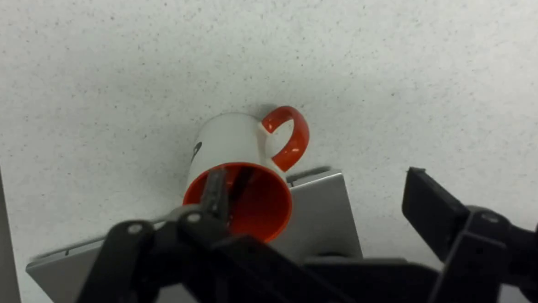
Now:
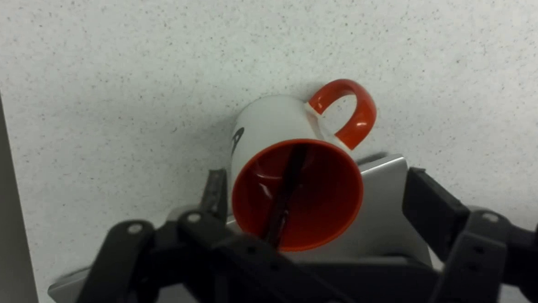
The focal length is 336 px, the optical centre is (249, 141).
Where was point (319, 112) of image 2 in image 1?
[270, 131]
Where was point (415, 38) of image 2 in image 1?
[356, 73]
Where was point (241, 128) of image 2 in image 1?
[200, 142]
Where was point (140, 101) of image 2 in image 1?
[115, 110]
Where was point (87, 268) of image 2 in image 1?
[63, 250]
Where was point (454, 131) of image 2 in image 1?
[389, 152]
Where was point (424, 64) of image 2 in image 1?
[364, 94]
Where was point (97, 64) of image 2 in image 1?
[77, 76]
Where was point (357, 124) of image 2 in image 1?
[291, 150]
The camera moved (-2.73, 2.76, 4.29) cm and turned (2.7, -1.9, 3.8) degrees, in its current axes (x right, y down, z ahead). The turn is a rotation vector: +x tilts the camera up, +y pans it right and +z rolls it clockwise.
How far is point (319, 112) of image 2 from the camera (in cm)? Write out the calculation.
In image 1: (270, 131)
Lens distortion: small
With the camera's turn undone = (270, 131) rotated by (-2.7, 1.9, -3.8) degrees = (281, 145)
Parallax in x = 281 - 319 = -38 px
Pixels from centre = 281 - 249 = 32 px
Depth = (focal length * move right - pixels from centre * move ahead) / parallax = (336 * (-2.73) - 32 * 4.29) / (-38) = (-917.28 - 137.28) / (-38) = -1054.56 / (-38) = 27.8 cm
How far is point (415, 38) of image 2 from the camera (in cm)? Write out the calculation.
In image 1: (356, 73)
Lens distortion: small
With the camera's turn undone = (356, 73) rotated by (-2.7, 1.9, -3.8) degrees = (363, 81)
Parallax in x = 363 - 415 = -52 px
Pixels from centre = 363 - 249 = 114 px
Depth = (focal length * move right - pixels from centre * move ahead) / parallax = (336 * (-2.73) - 114 * 4.29) / (-52) = (-917.28 - 489.06) / (-52) = -1406.34 / (-52) = 27.0 cm
